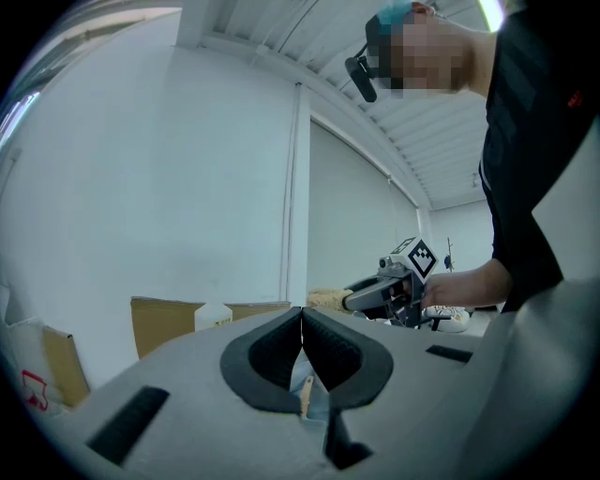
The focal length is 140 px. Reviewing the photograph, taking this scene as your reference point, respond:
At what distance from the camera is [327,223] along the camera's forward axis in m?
1.151

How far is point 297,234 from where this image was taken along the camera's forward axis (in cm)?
67.9

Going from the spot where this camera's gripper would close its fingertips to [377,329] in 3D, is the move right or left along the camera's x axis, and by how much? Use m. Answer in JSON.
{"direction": "right", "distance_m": 0.037}

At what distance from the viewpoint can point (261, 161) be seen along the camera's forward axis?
2.146 ft

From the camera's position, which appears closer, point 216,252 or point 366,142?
point 216,252

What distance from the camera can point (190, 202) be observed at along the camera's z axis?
0.455m

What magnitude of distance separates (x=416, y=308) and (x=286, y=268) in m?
0.513

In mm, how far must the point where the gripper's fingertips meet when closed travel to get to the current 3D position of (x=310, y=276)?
886

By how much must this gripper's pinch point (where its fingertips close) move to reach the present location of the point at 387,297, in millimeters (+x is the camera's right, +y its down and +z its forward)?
(133, 42, 87)

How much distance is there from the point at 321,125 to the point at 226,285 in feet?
5.998

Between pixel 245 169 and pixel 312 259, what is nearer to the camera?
pixel 245 169

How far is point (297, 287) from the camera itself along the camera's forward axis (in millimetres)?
630

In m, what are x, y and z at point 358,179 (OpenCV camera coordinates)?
(0.713, -0.726, 1.588)

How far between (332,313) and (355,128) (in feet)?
7.177

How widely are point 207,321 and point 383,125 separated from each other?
2794mm

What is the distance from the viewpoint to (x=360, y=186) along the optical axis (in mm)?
1582

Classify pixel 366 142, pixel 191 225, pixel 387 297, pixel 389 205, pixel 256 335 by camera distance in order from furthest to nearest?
pixel 389 205 → pixel 366 142 → pixel 191 225 → pixel 387 297 → pixel 256 335

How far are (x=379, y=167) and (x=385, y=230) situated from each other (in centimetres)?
109.6

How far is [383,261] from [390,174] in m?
2.723

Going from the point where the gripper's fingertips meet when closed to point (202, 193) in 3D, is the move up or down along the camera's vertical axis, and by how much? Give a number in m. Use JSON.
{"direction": "up", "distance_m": 0.233}

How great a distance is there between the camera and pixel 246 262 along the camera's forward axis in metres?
0.545

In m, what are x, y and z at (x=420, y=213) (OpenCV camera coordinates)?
(3.436, -0.726, 3.301)

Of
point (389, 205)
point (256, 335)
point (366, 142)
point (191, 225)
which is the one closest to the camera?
point (256, 335)

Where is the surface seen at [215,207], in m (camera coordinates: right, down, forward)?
(-0.339, -0.123, 0.507)

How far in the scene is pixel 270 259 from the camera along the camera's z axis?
607 mm

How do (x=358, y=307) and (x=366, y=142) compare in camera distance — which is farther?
(x=366, y=142)

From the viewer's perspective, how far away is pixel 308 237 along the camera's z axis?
3.334 ft
